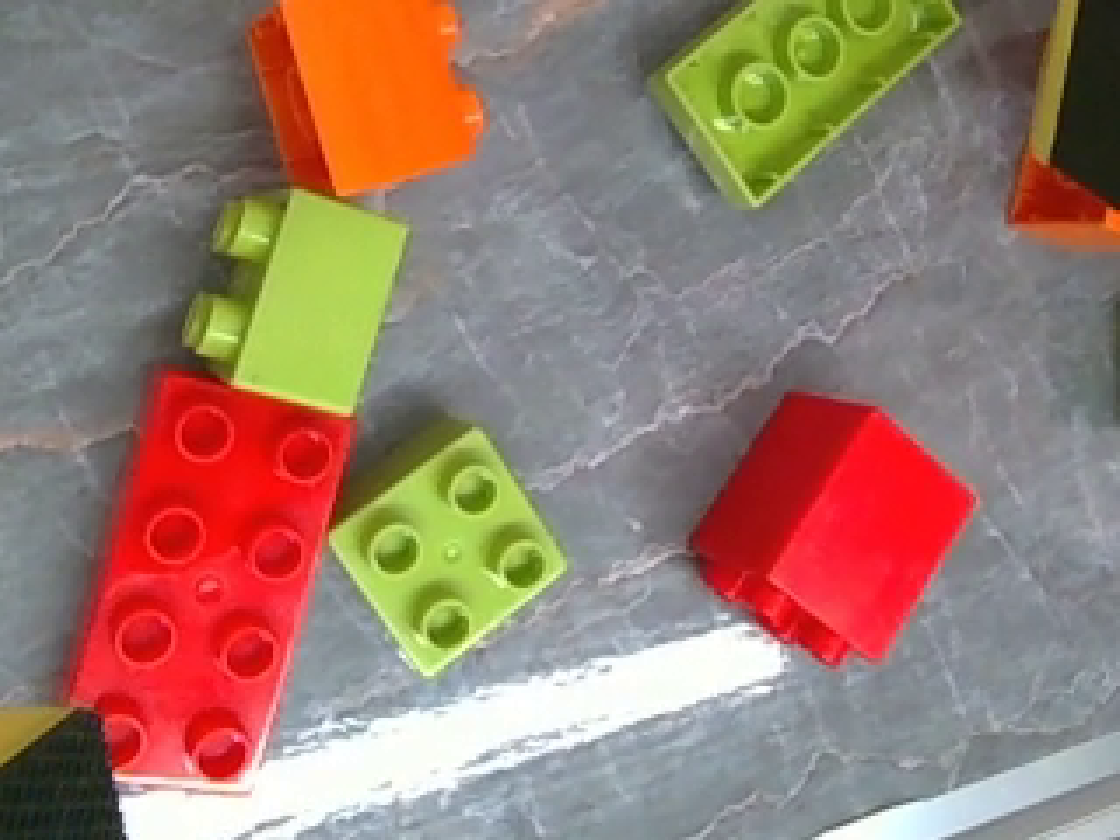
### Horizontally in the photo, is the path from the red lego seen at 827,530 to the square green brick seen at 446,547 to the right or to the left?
left

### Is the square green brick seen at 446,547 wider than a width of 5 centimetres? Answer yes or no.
No

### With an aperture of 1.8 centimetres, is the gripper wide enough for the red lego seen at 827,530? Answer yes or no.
No

